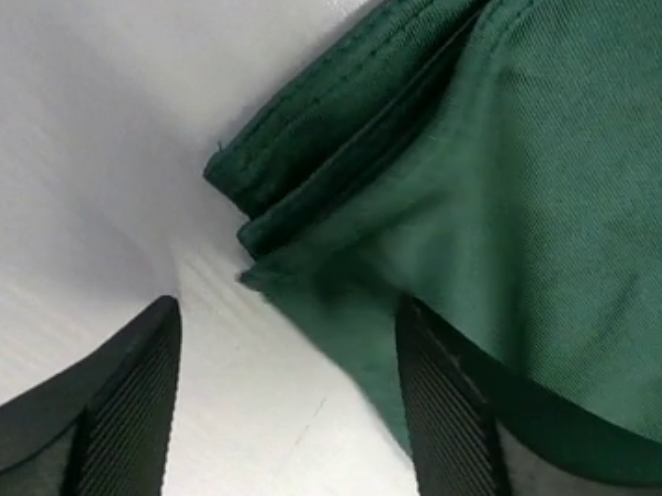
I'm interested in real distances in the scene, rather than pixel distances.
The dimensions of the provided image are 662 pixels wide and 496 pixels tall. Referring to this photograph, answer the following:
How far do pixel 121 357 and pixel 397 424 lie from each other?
0.289ft

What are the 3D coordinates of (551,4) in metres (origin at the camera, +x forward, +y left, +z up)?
(0.132, -0.040, 0.044)

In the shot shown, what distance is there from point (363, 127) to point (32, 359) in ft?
0.286

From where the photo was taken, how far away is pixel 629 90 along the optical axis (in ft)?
0.469

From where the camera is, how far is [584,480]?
0.204 ft

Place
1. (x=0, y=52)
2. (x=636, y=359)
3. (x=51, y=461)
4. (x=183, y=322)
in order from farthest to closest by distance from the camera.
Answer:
(x=636, y=359) → (x=183, y=322) → (x=0, y=52) → (x=51, y=461)

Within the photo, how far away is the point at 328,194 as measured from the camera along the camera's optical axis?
5.61 inches

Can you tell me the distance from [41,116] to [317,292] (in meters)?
0.066

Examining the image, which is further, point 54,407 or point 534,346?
point 534,346

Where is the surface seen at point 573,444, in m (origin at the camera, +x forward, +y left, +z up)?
(0.080, -0.026, -0.021)

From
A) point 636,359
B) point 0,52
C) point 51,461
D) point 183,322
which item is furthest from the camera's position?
point 636,359

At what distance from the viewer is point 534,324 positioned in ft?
0.554

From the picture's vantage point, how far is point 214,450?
17.7 centimetres

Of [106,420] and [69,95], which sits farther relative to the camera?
[69,95]

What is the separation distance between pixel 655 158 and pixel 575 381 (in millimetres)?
59

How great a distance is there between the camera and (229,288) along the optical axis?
0.506 feet

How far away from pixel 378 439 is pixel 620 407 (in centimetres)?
6.1

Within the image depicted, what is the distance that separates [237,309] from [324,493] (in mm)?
62

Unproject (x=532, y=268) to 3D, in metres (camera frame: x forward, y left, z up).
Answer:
(0.161, -0.044, -0.004)

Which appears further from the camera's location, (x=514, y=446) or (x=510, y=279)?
(x=510, y=279)

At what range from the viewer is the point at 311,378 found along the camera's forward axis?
17.0 cm

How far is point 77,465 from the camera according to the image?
0.081 meters

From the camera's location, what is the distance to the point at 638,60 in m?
0.140
